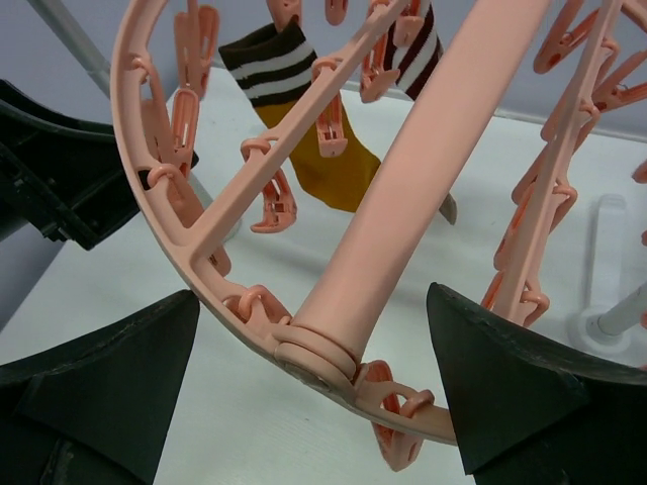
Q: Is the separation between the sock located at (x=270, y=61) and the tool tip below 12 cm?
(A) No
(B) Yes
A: (A) No
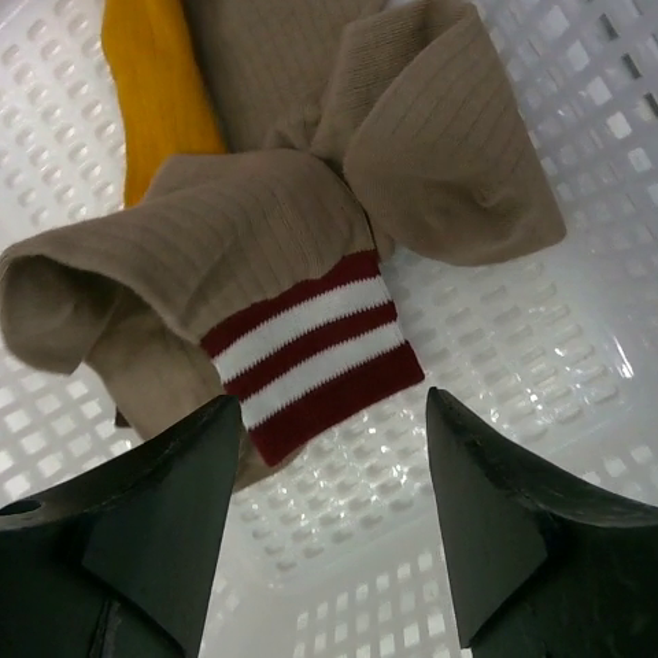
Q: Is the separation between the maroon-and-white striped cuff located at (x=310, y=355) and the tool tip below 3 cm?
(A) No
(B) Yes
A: (A) No
